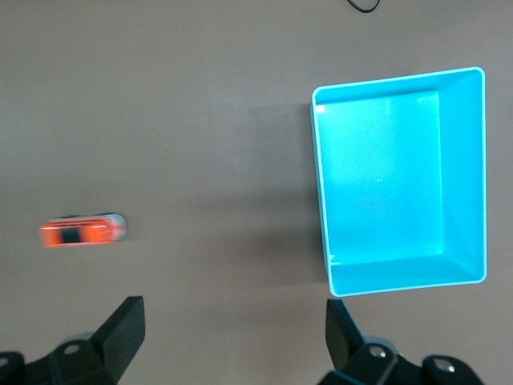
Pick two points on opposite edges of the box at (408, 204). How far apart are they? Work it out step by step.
Physical span ≈ 31.7 cm
Opposite edges: (395, 77), (417, 288)
Span in the image = sqrt((417 - 395)^2 + (288 - 77)^2) = 212 px
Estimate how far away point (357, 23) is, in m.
0.518
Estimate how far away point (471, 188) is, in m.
0.473
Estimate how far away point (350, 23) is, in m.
0.519
